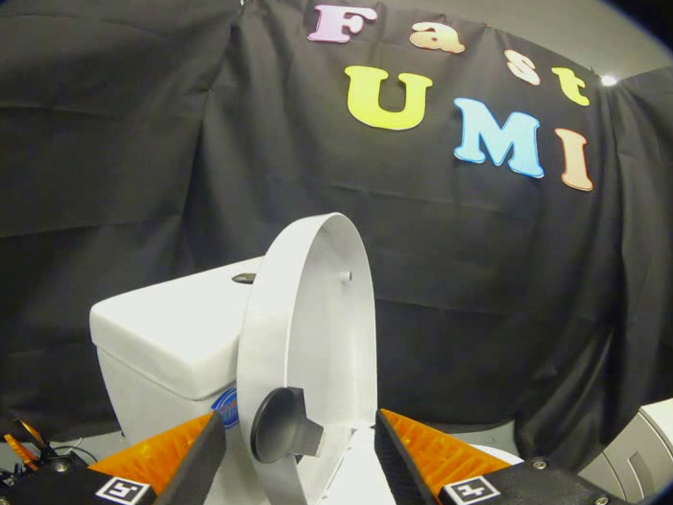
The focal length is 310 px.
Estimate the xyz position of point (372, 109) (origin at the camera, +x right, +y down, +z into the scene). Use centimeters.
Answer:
(14.5, -62.2, 105.1)

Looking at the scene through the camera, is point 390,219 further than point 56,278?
Yes

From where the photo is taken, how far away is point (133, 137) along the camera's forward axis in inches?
30.07

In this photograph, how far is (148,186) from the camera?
2.877 feet

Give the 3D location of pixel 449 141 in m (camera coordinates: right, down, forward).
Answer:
(0.428, -0.480, 1.033)

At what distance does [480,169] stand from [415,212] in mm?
329

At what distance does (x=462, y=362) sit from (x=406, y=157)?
0.932m

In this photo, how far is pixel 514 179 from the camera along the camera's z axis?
1011 mm

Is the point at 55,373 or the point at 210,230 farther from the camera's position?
the point at 210,230

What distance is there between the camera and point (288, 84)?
102.1 cm

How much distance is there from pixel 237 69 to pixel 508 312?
155.3 cm

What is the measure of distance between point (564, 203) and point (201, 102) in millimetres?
1491

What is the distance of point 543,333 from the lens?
1.055 meters

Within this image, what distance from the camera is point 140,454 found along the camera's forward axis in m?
0.081

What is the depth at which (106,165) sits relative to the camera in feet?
2.301

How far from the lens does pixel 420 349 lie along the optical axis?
3.699 ft

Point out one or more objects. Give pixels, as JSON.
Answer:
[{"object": "dark round knob", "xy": [282, 423]}, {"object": "small white toilet", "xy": [165, 342]}]

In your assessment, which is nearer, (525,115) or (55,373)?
(55,373)
